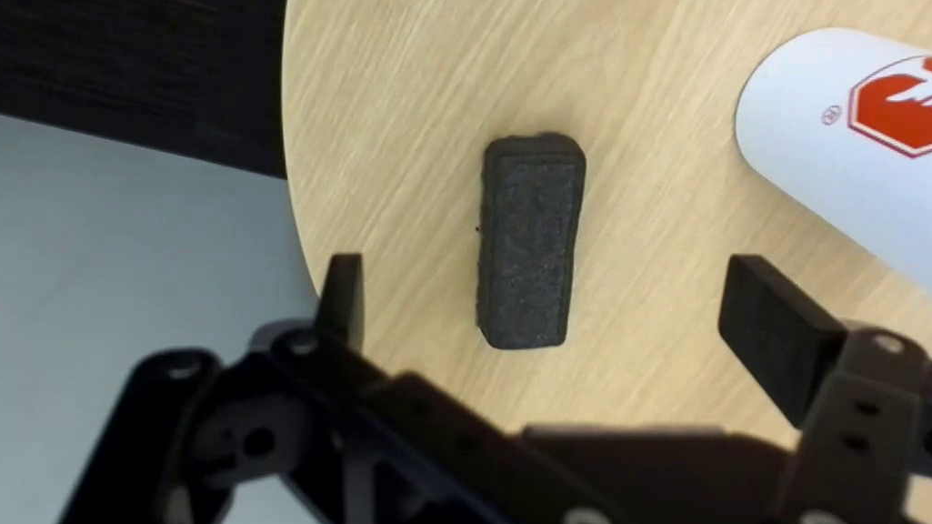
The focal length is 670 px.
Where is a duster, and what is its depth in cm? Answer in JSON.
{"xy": [533, 237], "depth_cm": 35.5}
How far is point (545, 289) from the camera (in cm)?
37.0
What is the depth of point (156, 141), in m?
1.018
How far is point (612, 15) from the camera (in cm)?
34.1
